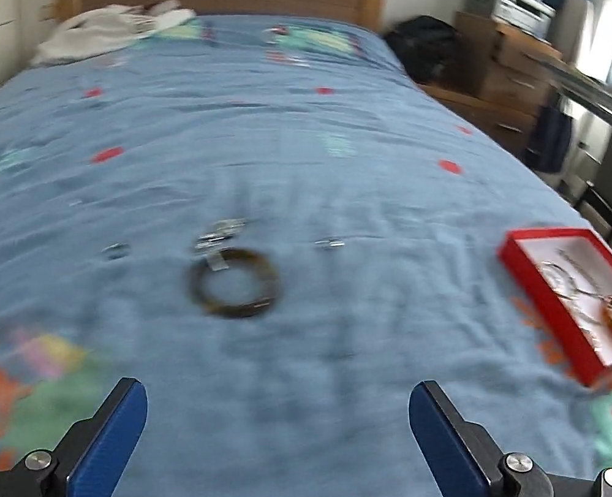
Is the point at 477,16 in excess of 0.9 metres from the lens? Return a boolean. True
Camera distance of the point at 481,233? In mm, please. In this image, the depth of the point at 481,233 is roughly 448 millimetres.
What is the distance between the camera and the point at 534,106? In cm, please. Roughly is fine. The point at 534,106 lies at roughly 163 centimetres from the camera.
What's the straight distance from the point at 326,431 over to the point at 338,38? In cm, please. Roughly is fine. The distance of the point at 326,431 from the point at 338,38 is about 139 centimetres.
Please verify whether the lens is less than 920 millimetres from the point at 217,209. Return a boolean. True
